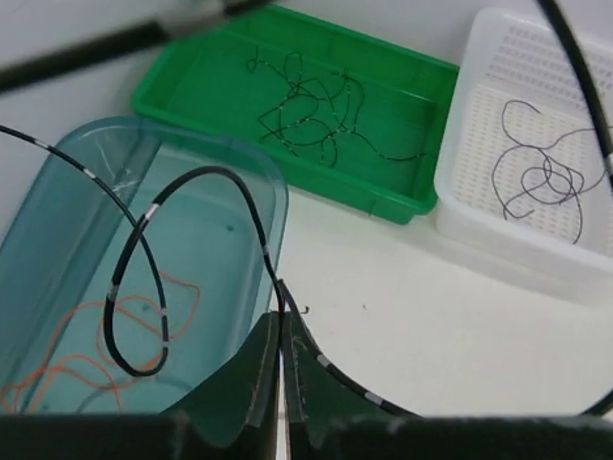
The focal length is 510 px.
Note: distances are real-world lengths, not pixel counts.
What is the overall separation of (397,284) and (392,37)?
0.397 m

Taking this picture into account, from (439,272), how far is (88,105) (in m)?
0.445

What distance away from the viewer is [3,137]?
0.441m

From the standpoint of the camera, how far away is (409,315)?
0.580 m

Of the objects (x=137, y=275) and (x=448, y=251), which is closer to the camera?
(x=137, y=275)

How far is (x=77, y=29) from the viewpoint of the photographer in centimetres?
50.9

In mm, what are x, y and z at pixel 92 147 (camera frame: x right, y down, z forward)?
(-236, -90, 555)

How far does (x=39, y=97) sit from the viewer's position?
1.573 ft

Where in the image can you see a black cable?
[111, 294]

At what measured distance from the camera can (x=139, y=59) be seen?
0.665m

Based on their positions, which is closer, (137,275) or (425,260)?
(137,275)

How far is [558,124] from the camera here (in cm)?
76.1

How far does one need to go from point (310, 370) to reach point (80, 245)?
52.6 cm

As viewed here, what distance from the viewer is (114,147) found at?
57.3cm

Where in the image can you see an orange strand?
(82,366)

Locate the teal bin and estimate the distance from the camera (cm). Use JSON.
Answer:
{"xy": [22, 268], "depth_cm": 48.8}

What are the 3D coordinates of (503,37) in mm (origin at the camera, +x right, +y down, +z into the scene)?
(265, -261, 729)

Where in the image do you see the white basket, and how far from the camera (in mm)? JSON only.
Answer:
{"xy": [462, 222], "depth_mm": 559}

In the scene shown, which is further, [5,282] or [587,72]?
[587,72]

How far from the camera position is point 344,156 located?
67.7cm

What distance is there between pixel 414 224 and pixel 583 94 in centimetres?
33.5

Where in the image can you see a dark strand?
(537,177)

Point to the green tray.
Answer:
[408,196]
